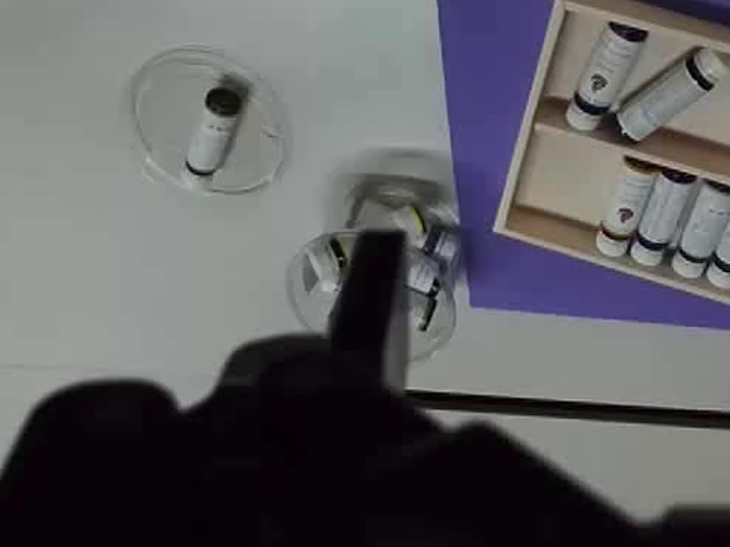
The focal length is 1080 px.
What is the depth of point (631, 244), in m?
0.723
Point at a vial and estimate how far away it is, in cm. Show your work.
Pixel: (683, 85)
Edges: (621, 130), (720, 55)
Apparent size = sqrt((720 - 621)^2 + (130 - 55)^2) = 124 px
True size: about 7.6 cm
Distance from the camera = focal length * true size / apparent size = 1080 * 7.6 / 124 = 66.2 cm
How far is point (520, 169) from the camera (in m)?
0.712
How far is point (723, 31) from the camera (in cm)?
63.5
